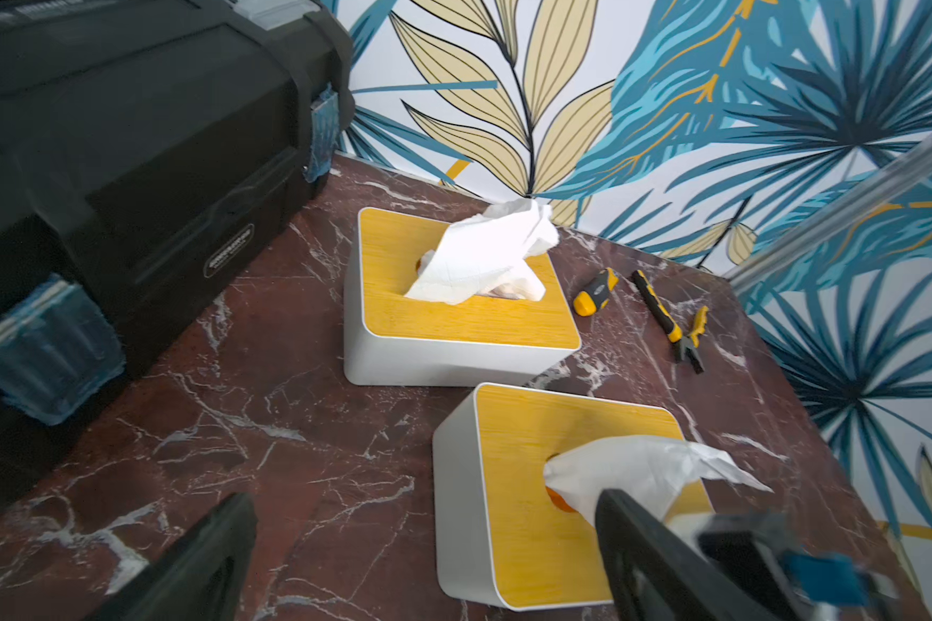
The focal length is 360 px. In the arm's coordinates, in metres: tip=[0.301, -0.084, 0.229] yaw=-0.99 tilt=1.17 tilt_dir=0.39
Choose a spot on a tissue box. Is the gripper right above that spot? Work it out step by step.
Tissue box: at (516, 549)
Where the gripper would land: (300, 565)
Offset right in the picture ≈ 0.116 m
Offset up in the picture ≈ 0.004 m
Picture right, in the arm's axes = (cos(yaw), sin(yaw)) = (cos(-0.99), sin(-0.99)) = (0.549, -0.836)
Picture up, in the arm's axes = (-sin(yaw), cos(yaw)) = (0.836, 0.549)
Move = offset right × picture right + offset up × picture up = 0.116 × (0.549, -0.836) + 0.004 × (0.836, 0.549) = (0.067, -0.095) m
Target = tip + move = (0.301, -0.084) + (0.067, -0.095) = (0.368, -0.179) m
Length of the move = √(0.067² + (-0.095)²) = 0.116 m
Lined up (within 0.02 m)? 0.116 ≥ 0.02, so no
